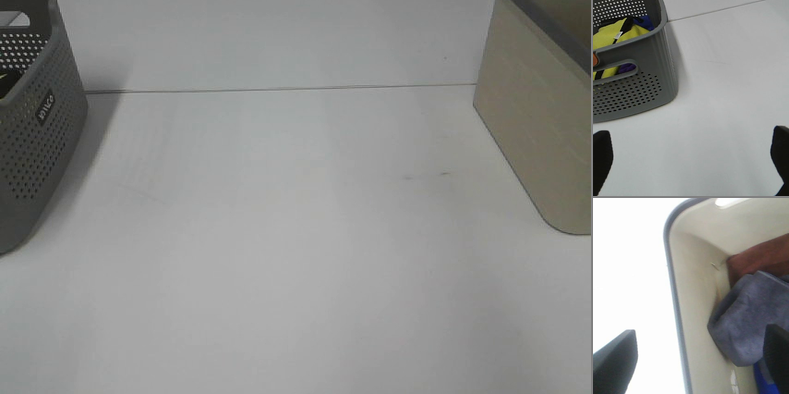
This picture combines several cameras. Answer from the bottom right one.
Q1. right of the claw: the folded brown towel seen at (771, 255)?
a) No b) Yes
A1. b)

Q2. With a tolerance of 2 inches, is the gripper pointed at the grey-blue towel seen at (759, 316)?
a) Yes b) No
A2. b)

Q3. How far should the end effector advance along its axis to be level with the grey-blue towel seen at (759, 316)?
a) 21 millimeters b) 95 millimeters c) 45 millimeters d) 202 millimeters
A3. d)

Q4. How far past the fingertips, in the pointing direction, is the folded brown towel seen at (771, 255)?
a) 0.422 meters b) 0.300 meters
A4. b)

